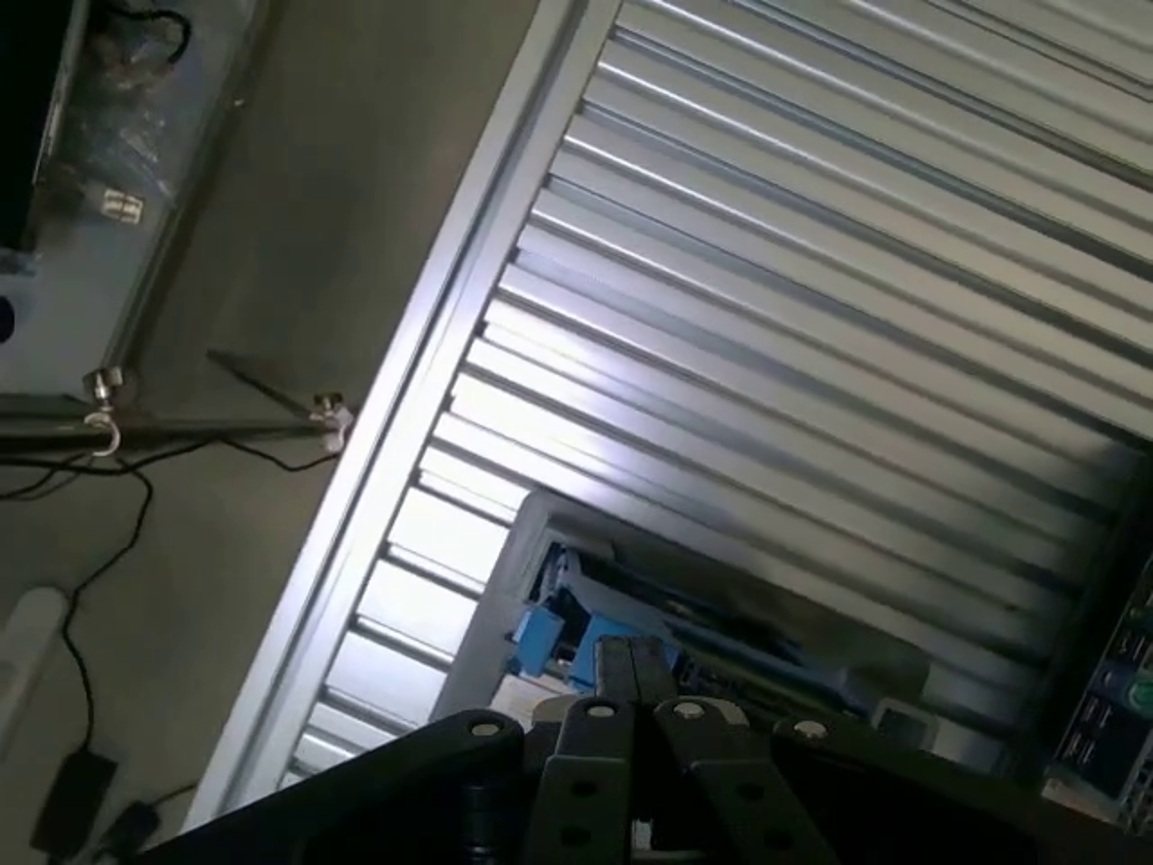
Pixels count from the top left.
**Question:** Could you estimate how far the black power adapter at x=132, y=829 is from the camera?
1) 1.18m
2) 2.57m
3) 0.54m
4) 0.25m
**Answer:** 1

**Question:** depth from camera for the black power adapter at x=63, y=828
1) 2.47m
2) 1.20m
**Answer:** 2

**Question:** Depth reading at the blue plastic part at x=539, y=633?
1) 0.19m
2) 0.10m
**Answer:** 1

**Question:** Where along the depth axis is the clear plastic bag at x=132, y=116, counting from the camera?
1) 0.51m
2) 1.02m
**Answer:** 2

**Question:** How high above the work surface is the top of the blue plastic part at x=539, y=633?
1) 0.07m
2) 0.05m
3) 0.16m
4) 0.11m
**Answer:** 3

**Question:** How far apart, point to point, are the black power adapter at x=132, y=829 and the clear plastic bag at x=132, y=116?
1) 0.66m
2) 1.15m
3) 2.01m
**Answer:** 2

